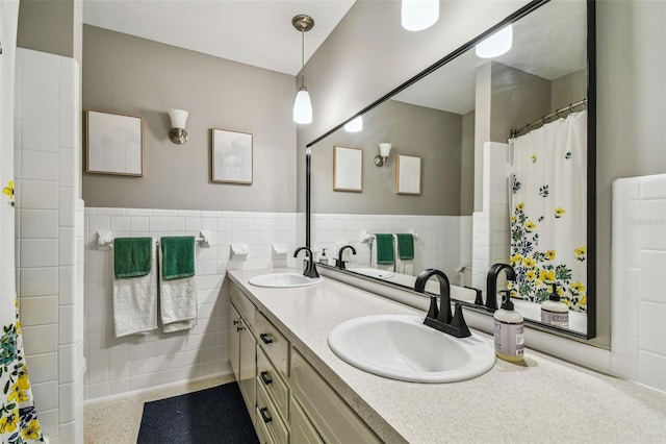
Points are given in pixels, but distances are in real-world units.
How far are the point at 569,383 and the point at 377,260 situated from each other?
3.22 ft

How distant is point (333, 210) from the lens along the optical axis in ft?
6.82

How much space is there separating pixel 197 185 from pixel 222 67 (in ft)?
3.09

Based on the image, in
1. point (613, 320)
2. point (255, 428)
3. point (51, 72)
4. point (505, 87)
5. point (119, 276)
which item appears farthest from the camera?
point (119, 276)

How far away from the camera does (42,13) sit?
113 centimetres

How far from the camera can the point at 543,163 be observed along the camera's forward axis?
858 mm

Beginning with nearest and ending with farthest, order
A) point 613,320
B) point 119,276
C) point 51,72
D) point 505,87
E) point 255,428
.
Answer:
point 613,320 → point 505,87 → point 51,72 → point 255,428 → point 119,276

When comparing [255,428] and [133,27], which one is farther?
[133,27]

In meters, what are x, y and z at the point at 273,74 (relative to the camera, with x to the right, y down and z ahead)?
(-0.50, -1.23, 2.51)

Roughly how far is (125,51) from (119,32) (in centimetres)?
12

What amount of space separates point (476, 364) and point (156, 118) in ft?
7.77

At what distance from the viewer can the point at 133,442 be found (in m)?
1.58

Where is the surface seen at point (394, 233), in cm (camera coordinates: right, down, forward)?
(30, 6, 147)

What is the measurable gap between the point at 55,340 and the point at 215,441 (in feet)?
3.09

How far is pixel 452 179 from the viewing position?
116 centimetres

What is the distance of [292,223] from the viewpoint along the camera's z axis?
102 inches

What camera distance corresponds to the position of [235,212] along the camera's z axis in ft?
7.73

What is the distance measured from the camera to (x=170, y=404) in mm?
1914

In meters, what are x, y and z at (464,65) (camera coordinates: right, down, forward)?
(0.48, -0.57, 1.10)

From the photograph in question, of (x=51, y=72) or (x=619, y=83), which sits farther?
(x=51, y=72)

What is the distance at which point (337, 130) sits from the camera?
1977mm

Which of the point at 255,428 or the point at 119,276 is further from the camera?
the point at 119,276

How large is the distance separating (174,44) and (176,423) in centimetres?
249
